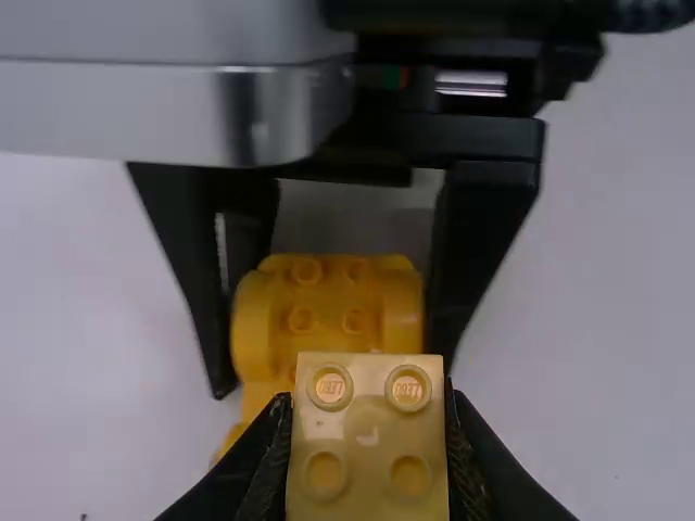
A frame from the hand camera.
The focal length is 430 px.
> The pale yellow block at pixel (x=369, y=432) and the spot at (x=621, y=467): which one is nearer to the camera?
The pale yellow block at pixel (x=369, y=432), by the look of it.
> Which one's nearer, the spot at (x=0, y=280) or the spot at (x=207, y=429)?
The nearer one is the spot at (x=207, y=429).
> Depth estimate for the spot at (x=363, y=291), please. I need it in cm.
About 12.5 centimetres from the camera.
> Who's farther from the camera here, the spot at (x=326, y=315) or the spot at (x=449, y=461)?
Farther: the spot at (x=326, y=315)
